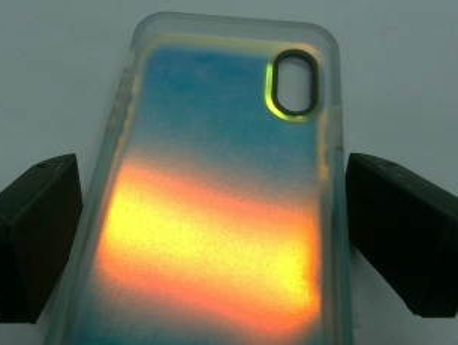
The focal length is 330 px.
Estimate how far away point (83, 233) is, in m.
0.086
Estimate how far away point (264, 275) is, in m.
0.092
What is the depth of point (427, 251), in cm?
6.5
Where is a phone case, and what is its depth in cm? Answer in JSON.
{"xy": [207, 273], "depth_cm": 8.3}
